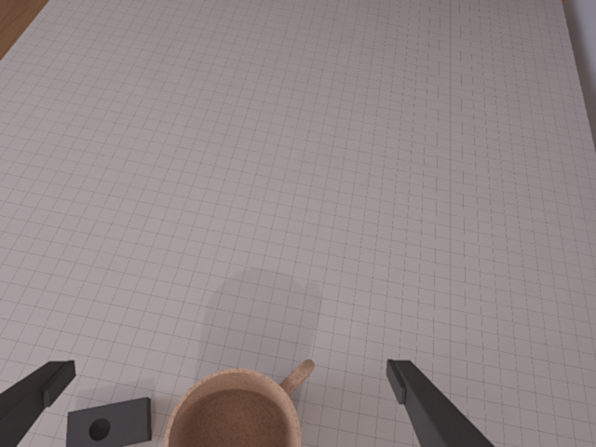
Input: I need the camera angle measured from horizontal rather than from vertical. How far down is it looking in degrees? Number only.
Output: 60
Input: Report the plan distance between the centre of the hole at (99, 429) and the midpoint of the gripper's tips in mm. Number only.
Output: 115
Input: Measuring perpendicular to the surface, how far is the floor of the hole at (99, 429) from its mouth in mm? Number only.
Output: 8
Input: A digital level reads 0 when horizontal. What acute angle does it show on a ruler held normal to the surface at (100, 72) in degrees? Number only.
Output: 90
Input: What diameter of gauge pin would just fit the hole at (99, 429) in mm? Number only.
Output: 16
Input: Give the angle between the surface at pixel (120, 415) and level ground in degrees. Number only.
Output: 0
